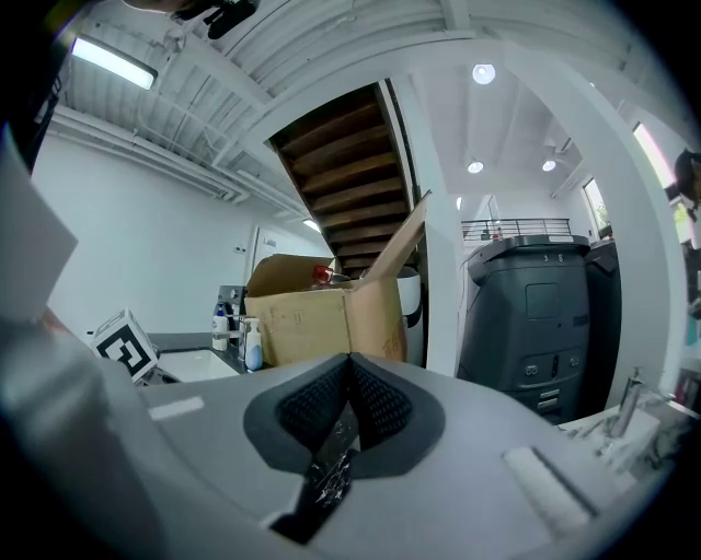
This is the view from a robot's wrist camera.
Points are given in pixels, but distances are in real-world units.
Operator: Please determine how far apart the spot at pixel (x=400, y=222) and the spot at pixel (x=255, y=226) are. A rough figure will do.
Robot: About 241 centimetres
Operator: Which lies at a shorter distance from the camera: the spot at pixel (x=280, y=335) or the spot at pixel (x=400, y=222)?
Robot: The spot at pixel (x=280, y=335)
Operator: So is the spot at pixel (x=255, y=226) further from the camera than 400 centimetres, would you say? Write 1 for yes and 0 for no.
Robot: 0
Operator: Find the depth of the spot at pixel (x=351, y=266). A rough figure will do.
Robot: About 265 centimetres
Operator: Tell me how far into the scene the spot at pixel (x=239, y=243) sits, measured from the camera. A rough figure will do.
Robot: About 239 centimetres
